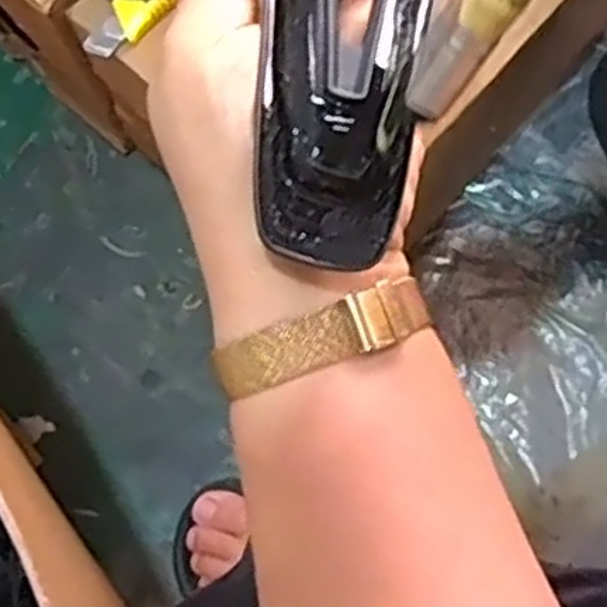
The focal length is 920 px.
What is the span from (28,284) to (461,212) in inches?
15.04

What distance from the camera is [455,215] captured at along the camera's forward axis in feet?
2.633

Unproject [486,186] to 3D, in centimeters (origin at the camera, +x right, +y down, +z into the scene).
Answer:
(16.3, -10.6, 80.6)

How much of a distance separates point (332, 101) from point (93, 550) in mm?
592

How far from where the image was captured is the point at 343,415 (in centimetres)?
24.3

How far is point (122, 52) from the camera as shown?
583mm

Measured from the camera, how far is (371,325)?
246 millimetres

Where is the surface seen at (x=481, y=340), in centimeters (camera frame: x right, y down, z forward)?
(14.8, 2.9, 77.1)

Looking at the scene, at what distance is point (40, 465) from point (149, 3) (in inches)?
15.20

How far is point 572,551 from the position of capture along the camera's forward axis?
29.01 inches

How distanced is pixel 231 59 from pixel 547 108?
0.635 metres

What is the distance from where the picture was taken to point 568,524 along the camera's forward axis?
74.2 centimetres

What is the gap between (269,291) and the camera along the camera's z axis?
243 mm

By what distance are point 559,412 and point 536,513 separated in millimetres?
81

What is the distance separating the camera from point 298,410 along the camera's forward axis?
24.1 cm

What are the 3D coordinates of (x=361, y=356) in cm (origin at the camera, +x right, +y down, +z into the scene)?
(1.6, 1.3, 24.6)

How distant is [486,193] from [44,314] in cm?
40.0

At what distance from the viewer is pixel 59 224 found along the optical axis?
32.35 inches
